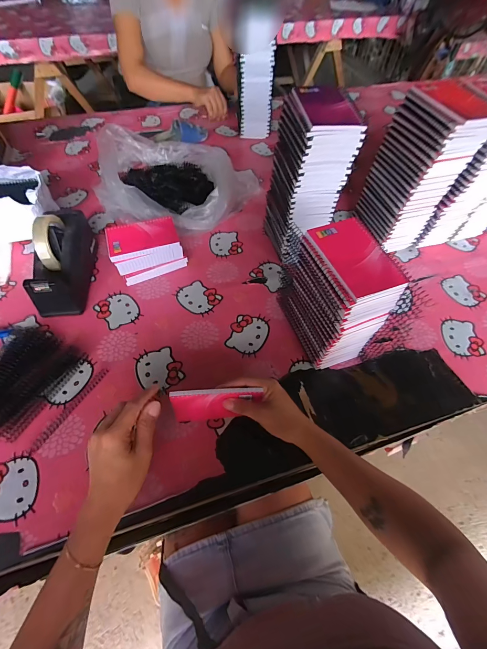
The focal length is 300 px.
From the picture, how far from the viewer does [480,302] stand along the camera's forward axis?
2.056ft

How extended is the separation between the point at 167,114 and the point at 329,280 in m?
1.031

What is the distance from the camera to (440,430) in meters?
1.406

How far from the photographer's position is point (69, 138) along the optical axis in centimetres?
94.0

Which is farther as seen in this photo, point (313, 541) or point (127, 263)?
point (127, 263)

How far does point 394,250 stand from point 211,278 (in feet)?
1.457

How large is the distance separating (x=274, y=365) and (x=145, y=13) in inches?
50.51

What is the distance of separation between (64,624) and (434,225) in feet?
2.803

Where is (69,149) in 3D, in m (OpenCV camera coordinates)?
(-0.531, -0.534, 0.909)

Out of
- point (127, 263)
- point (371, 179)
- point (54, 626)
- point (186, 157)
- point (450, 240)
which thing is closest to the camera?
point (54, 626)

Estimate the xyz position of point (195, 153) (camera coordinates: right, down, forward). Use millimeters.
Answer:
(-126, -450, 783)

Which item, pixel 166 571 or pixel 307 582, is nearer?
pixel 307 582

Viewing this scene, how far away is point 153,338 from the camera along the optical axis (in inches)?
21.68

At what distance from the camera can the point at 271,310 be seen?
0.592 meters

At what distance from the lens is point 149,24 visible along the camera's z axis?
3.395ft

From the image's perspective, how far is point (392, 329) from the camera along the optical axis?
439 mm

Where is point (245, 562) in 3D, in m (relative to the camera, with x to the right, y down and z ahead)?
(0.003, 0.374, 0.467)

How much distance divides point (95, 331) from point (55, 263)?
0.466 ft

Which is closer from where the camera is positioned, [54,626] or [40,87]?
[54,626]

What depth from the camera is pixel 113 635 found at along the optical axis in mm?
968

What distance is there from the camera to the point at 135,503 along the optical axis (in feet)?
1.333

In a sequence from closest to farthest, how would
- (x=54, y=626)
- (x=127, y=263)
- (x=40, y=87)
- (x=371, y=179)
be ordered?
(x=54, y=626) < (x=127, y=263) < (x=371, y=179) < (x=40, y=87)

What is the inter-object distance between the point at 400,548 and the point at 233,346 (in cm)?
36.3
